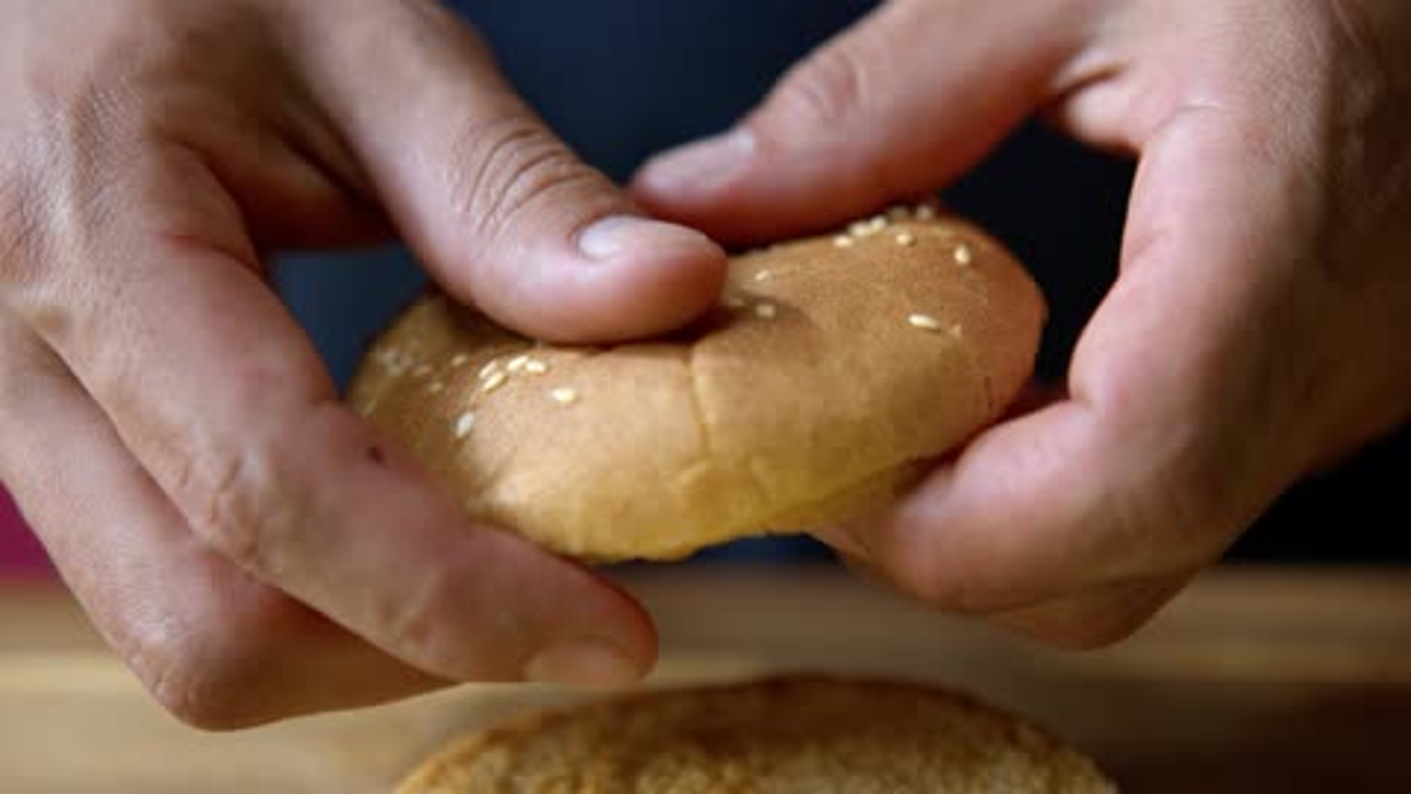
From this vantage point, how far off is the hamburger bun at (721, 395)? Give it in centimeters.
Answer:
roughly 36.5 centimeters
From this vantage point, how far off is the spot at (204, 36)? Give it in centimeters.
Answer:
roughly 41.7 centimeters
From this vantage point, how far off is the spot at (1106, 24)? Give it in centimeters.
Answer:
roughly 45.1 centimeters
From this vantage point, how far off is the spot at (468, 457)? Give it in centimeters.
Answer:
roughly 37.4 centimeters
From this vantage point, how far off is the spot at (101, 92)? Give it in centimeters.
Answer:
roughly 40.0 centimeters
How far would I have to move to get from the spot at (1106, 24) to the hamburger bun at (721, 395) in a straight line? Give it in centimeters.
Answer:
roughly 12.8 centimeters
